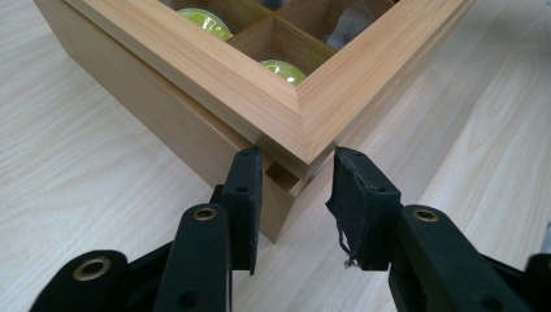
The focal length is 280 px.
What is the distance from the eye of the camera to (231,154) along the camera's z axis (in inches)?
4.41

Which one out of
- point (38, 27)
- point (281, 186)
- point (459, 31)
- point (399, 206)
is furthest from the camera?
point (459, 31)

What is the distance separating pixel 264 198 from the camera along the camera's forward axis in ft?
0.39

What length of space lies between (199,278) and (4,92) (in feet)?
0.82

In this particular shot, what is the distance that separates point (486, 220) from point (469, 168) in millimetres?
40

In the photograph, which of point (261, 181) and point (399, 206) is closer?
point (399, 206)

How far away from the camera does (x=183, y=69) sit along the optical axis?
0.323ft

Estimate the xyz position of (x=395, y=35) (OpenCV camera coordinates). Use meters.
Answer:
(0.054, -0.054, 0.126)

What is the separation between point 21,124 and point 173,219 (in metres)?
0.13

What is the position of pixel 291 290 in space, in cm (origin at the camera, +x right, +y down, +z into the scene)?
(0.9, 7.6, 15.8)

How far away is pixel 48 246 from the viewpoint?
15.7 centimetres

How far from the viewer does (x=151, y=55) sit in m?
0.11

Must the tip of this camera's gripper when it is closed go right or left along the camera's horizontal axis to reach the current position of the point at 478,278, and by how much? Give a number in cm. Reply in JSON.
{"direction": "right", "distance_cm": 2.7}

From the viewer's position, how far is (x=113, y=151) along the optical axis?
19.0cm

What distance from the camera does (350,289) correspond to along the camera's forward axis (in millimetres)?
161

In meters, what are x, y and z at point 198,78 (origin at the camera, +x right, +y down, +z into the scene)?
(-0.027, -0.027, 0.097)

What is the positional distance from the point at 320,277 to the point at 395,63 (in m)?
0.12

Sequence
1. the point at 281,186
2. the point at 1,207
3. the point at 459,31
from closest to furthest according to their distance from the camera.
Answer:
the point at 281,186 → the point at 1,207 → the point at 459,31

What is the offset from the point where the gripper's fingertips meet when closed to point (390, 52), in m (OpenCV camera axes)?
(0.038, -0.051, 0.004)

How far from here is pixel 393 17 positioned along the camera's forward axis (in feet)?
0.45

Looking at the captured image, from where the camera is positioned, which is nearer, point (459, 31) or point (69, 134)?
point (69, 134)

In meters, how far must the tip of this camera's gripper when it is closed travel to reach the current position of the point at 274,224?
0.04

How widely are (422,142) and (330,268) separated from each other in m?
0.13

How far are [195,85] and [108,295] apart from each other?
69 millimetres

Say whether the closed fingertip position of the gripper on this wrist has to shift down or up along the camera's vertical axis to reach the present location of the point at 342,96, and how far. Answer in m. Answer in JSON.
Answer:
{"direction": "up", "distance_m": 0.028}

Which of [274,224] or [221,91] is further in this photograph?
[274,224]

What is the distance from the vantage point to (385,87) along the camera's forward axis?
0.11 meters
